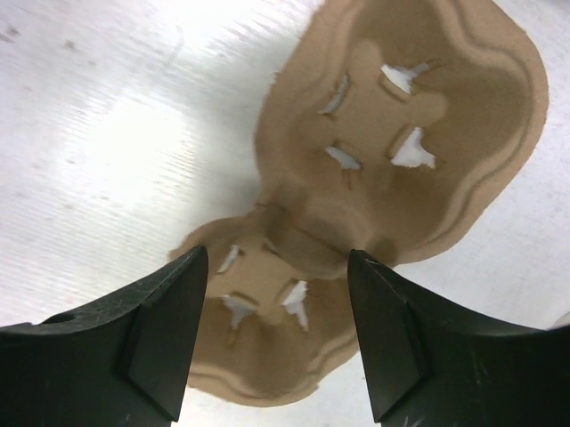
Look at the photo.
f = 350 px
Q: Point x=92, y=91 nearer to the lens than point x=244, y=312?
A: Yes.
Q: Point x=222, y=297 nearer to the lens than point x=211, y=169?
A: No.
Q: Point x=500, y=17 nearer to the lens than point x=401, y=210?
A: Yes.
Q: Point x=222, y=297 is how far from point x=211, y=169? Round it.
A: 3 in.
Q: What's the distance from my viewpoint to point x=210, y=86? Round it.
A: 7 in.
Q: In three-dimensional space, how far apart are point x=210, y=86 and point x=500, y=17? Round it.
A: 5 in.
